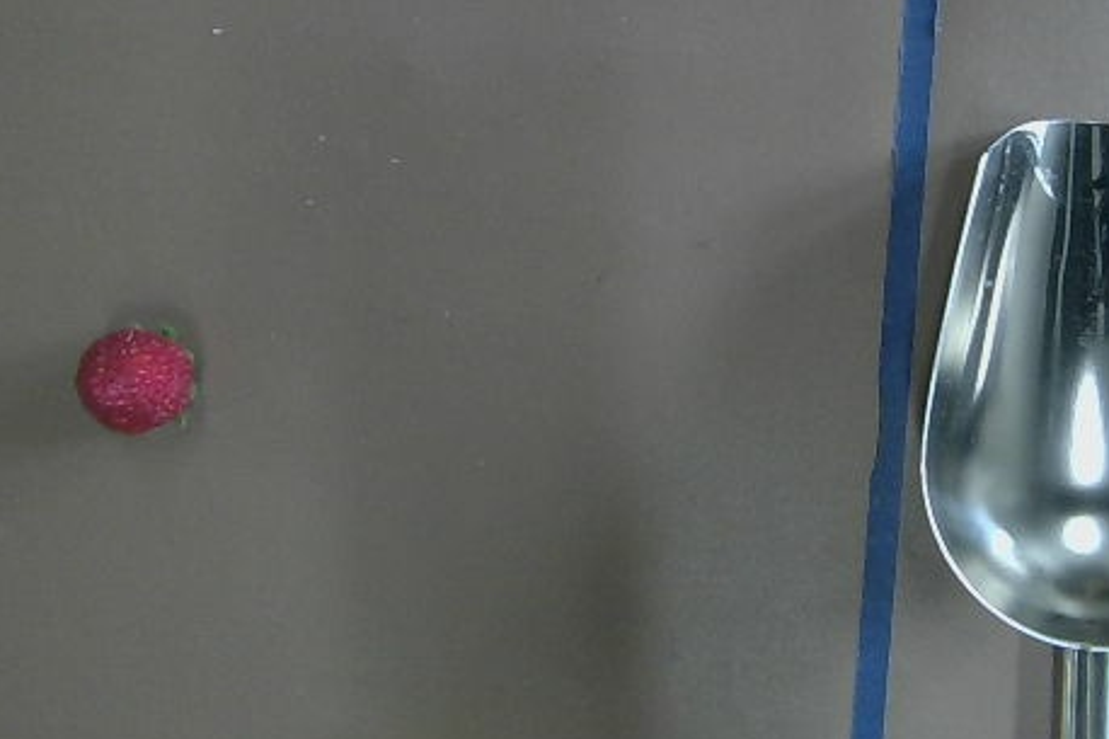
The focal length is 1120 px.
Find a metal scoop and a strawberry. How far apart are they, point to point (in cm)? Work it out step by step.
Metal scoop: at (1100, 398), depth ≈ 31.8 cm
Strawberry: at (136, 381), depth ≈ 32.7 cm
Difference across the image ≈ 27.8 cm
Depth difference = 32.7 - 31.8 = 0.9 cm
Straight-line distance = sqrt(difference across the image^2 + depth difference^2) = sqrt(27.8^2 + 0.9^2) = 27.8 cm
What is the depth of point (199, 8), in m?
0.341
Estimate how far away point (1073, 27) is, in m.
0.334
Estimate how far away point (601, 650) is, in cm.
35.4
